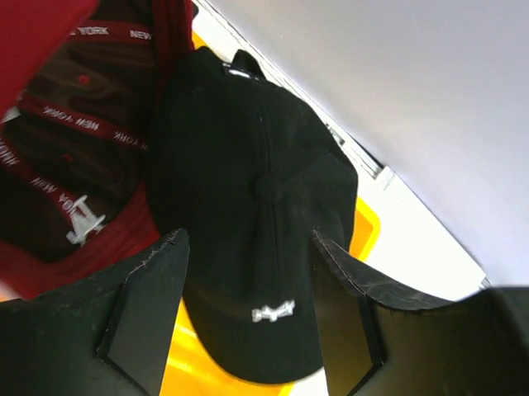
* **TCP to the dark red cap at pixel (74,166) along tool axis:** 9.1 centimeters
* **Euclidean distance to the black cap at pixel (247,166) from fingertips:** 4.5 centimeters
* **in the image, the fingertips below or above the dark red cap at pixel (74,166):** below
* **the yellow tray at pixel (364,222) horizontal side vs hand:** right
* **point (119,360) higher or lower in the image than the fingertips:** lower
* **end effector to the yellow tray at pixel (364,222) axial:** 11.1 centimeters
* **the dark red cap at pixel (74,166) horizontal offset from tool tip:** 13.3 centimeters left
